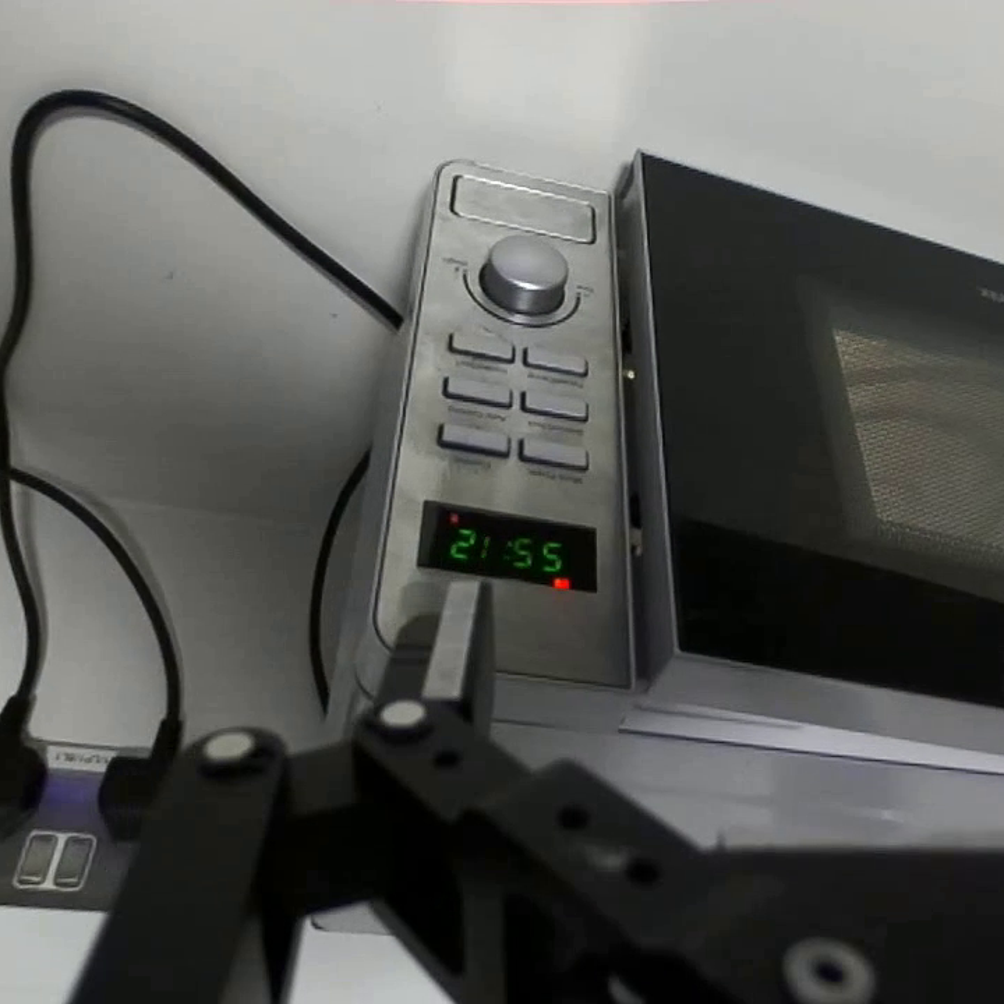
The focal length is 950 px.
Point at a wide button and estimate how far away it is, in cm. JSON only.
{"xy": [478, 441], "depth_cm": 31.0}
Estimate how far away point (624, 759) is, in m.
0.303
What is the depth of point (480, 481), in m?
0.302
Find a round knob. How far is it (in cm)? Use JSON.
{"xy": [527, 269], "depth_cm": 35.2}
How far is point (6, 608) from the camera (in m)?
0.549
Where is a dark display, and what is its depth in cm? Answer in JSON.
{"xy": [478, 541], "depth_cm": 28.9}
